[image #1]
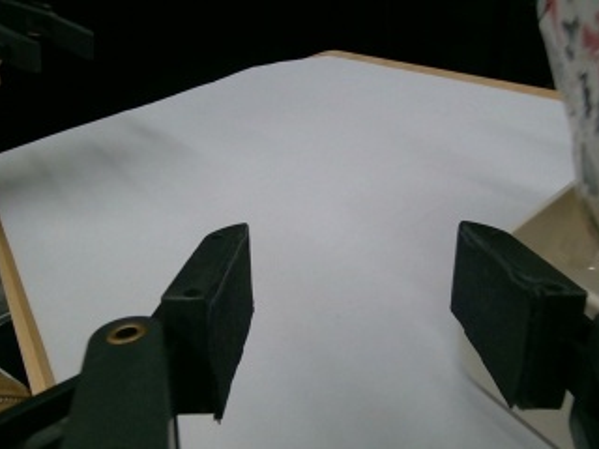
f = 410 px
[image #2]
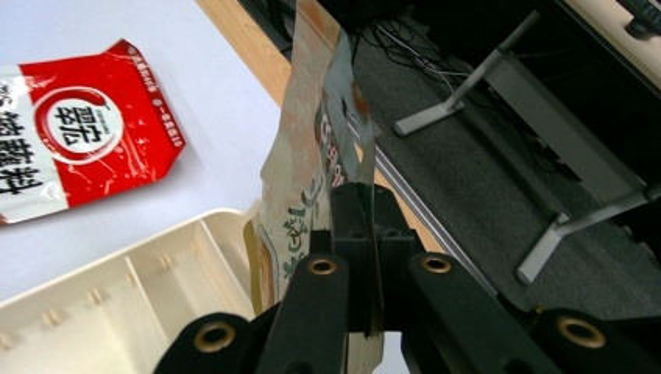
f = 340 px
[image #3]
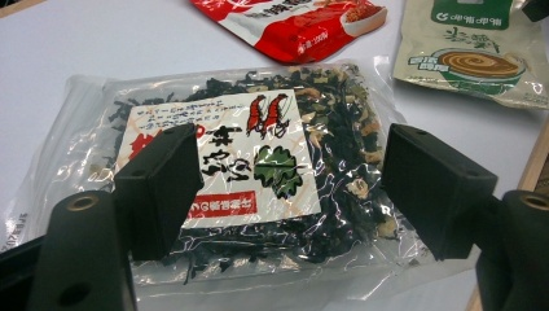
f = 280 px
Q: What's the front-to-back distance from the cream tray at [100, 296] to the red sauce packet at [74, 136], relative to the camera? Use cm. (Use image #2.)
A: 4.5 cm
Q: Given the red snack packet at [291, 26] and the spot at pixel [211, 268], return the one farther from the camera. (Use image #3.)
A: the red snack packet at [291, 26]
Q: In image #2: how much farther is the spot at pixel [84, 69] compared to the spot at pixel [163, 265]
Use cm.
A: 5.3 cm
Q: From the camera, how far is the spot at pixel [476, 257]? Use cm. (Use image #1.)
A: 8.6 cm
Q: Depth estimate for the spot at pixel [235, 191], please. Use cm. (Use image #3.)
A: 16.2 cm
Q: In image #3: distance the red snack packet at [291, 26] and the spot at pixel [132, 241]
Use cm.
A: 24.4 cm
